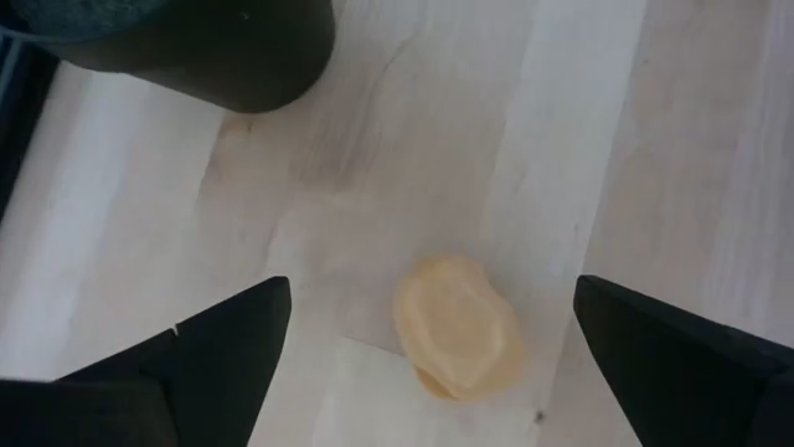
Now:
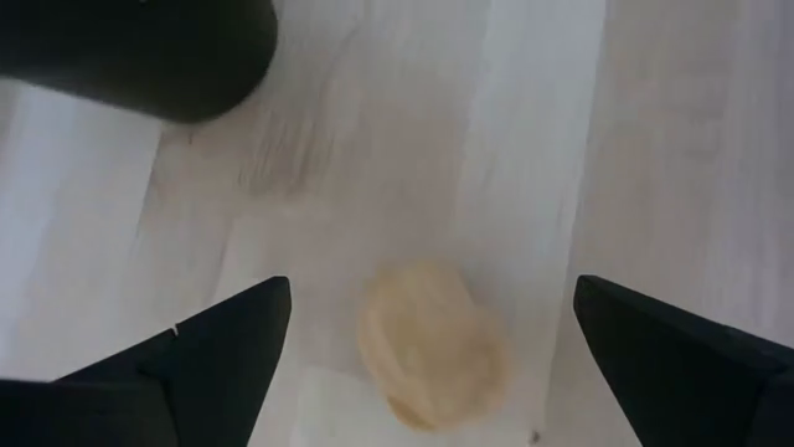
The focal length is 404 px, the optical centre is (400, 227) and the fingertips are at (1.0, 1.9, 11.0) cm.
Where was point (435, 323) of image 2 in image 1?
[462, 309]
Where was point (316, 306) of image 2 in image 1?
[355, 288]
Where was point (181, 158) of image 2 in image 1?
[240, 145]
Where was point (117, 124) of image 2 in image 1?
[182, 110]
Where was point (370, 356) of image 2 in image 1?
[403, 332]
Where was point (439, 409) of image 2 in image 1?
[460, 383]
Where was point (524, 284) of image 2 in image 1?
[541, 281]
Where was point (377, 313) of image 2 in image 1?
[411, 296]
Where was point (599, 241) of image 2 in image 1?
[614, 244]
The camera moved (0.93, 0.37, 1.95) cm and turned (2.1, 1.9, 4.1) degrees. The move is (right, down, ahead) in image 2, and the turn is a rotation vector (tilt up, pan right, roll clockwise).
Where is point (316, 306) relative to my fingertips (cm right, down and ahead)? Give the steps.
Same point in image 1: (355, 288)
Lens distortion: small
Without the rotation = (355, 288) rotated by (-2.1, -1.9, -4.1) degrees = (346, 307)
Parallax in x = 346 - 316 = 30 px
Pixels from centre = 346 - 400 = -54 px
Depth = (focal length · move right - pixels from centre · move ahead) / parallax = (404 · 0.93 - (-54) · 1.95) / 30 = (375.72 - (-105.3)) / 30 = 481.02 / 30 = 16.0 cm
Right of the camera = (x - centre x) · depth / focal length = (316 - 400) · 16.0 / 404 = -3.3 cm
Down from the camera = (y - centre y) · depth / focal length = (306 - 227) · 16.0 / 404 = 3.1 cm
Offset = (right, down, depth) - fingertips = (-3.3, 3.1, 16.0) - (1.0, 1.9, 11.0) = (-4.3, 1.2, 5.0) cm
Would closing now pinch that exact spot? no
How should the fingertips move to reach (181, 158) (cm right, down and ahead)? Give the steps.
Same point in image 1: (240, 145)
Lens distortion: small
Without the rotation = (240, 145) rotated by (-2.1, -1.9, -4.1) degrees = (220, 171)
Parallax in x = 220 - 181 = 39 px
Pixels from centre = 220 - 400 = -180 px
Depth = (focal length · move right - pixels from centre · move ahead) / parallax = (404 · 0.93 - (-180) · 1.95) / 39 = (375.72 - (-351)) / 39 = 726.72 / 39 = 18.6 cm
Right of the camera = (x - centre x) · depth / focal length = (181 - 400) · 18.6 / 404 = -10.1 cm
Down from the camera = (y - centre y) · depth / focal length = (158 - 227) · 18.6 / 404 = -3.2 cm
Offset = (right, down, depth) - fingertips = (-10.1, -3.2, 18.6) - (1.0, 1.9, 11.0) = (-11.1, -5.1, 7.6) cm
Would closing now pinch that exact spot? no
